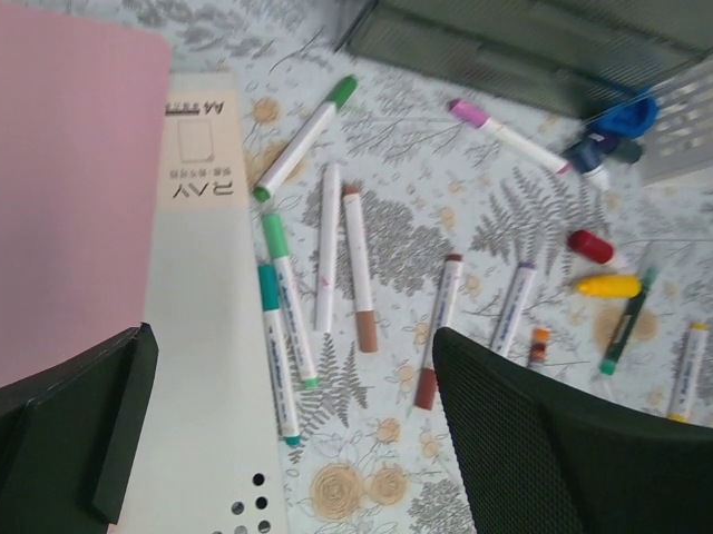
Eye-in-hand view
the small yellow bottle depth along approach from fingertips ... 17.3 cm
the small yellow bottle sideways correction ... 26.8 cm right
